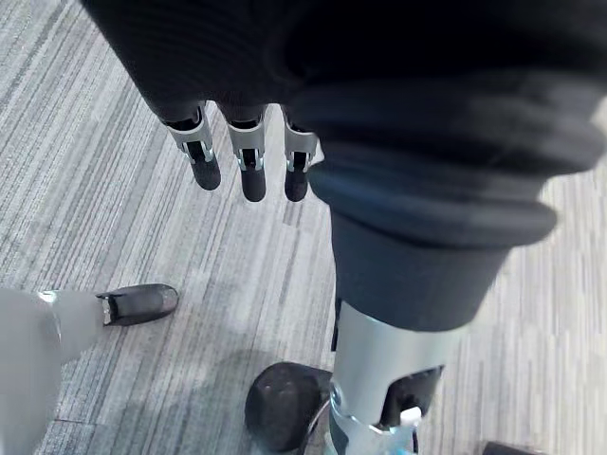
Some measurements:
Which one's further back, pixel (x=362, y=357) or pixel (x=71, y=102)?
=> Pixel (x=71, y=102).
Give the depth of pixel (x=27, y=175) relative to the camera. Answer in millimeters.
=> 479mm.
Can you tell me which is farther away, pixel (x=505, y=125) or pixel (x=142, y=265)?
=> Pixel (x=142, y=265).
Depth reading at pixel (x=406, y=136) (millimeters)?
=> 55mm.
